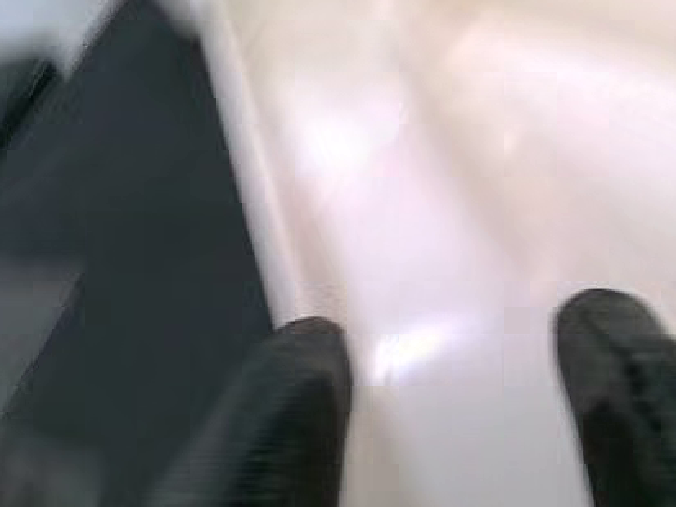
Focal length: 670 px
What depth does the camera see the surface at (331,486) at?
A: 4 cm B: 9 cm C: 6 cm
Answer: B
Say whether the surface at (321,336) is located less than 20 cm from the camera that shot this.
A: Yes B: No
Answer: A
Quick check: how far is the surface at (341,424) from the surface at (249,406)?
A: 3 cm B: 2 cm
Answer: B
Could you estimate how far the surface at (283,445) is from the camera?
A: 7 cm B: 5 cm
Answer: A
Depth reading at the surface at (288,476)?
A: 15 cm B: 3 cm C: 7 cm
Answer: C
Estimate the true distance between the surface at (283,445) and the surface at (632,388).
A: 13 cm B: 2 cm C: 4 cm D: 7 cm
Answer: C
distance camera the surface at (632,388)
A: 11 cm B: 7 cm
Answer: B
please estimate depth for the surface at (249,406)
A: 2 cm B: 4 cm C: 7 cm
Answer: C
